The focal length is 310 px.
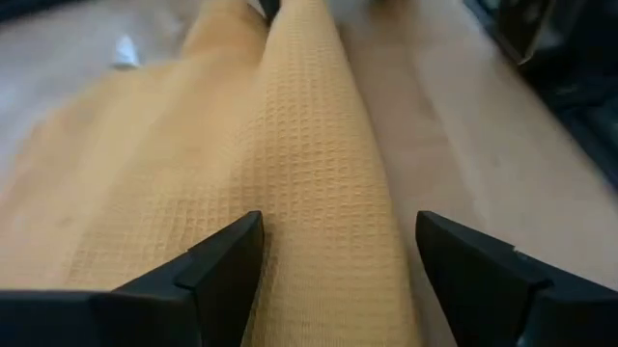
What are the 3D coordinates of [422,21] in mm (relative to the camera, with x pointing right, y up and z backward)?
(84, 119, -236)

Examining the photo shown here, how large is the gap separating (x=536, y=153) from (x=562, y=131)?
0.062ft

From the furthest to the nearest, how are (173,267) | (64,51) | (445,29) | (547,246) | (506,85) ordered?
(64,51), (445,29), (506,85), (547,246), (173,267)

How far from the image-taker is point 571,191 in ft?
0.415

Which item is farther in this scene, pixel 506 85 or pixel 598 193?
pixel 506 85

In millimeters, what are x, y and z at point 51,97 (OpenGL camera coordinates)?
(-252, 77, -299)

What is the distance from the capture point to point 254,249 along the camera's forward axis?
93 millimetres

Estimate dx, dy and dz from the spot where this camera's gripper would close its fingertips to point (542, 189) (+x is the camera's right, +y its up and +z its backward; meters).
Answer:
(0.088, 0.014, -0.022)

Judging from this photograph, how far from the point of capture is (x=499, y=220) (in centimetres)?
12.8

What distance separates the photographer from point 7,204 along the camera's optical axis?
197 mm

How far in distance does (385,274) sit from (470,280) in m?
0.031

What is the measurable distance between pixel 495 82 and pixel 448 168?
0.067 m

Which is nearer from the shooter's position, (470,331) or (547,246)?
(470,331)

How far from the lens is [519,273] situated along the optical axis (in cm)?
6.3

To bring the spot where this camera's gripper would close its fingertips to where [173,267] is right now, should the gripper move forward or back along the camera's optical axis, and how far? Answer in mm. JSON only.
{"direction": "back", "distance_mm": 42}

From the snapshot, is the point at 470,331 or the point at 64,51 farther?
the point at 64,51

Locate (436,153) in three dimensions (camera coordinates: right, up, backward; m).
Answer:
(0.063, 0.012, -0.157)

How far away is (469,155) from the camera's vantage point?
0.496 feet

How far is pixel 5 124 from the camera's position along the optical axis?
0.914 ft

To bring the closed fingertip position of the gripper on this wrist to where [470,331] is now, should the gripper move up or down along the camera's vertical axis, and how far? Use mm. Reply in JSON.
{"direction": "down", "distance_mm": 19}

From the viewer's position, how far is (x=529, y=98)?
0.161 meters

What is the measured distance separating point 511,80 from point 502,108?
2.3cm

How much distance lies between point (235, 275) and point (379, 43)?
207 millimetres

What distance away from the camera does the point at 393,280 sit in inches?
4.05

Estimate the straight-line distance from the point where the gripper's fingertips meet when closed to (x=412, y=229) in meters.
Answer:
0.042

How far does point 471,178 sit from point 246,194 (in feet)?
0.333

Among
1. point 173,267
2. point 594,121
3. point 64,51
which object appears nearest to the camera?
point 173,267
